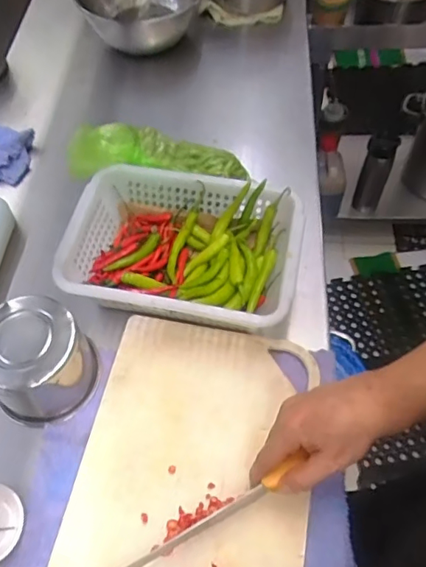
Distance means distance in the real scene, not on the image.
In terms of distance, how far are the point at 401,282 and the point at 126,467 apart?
1314 mm

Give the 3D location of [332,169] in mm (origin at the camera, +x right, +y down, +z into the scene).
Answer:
(316, -301, 1384)

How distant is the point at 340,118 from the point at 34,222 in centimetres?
99.2

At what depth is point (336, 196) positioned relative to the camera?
139.7 cm

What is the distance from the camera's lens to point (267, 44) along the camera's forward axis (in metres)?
0.883

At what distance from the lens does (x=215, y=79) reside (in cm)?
82.6

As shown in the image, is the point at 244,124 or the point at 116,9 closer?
the point at 244,124

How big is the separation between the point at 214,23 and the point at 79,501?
805 mm

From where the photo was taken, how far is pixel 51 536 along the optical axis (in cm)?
49.1

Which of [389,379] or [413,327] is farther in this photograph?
[413,327]

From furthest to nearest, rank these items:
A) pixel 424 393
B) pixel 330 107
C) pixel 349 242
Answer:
pixel 349 242 > pixel 330 107 > pixel 424 393

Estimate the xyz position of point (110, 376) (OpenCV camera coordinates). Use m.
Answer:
(-0.115, 0.105, 0.574)

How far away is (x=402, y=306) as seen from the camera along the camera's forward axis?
158.7 cm

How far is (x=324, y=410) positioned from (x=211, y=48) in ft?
2.270

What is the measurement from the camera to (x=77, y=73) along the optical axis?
33.42 inches

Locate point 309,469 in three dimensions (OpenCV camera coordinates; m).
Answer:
(0.082, 0.160, 0.443)

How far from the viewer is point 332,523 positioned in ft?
1.647

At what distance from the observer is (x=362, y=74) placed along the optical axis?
2.120m

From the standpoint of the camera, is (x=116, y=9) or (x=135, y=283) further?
(x=116, y=9)

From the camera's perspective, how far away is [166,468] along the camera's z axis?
1.714 ft

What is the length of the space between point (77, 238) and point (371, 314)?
3.841 ft

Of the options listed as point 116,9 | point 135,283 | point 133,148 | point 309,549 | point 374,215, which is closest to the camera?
point 309,549

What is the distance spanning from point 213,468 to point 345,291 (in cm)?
117.1
